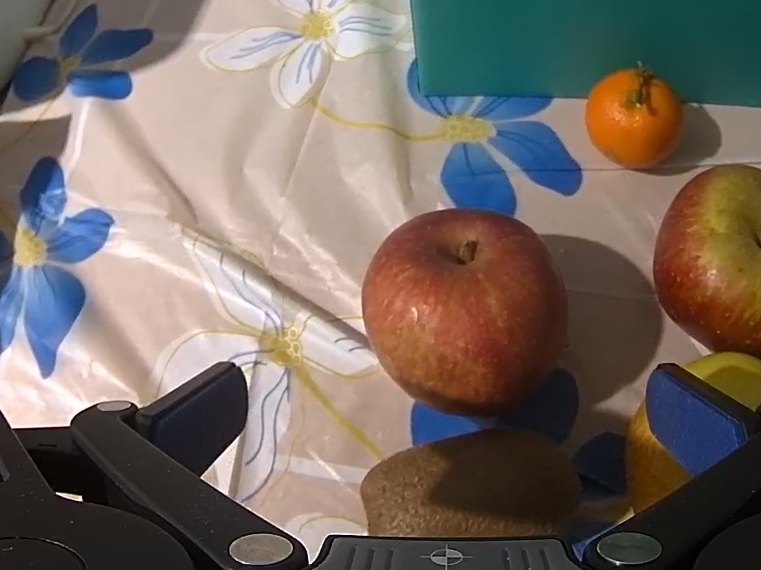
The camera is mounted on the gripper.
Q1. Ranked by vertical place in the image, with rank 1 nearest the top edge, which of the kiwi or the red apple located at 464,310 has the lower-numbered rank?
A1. the red apple

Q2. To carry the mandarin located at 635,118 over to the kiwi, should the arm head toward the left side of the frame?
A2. yes

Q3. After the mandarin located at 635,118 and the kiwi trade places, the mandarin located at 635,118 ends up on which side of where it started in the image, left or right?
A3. left

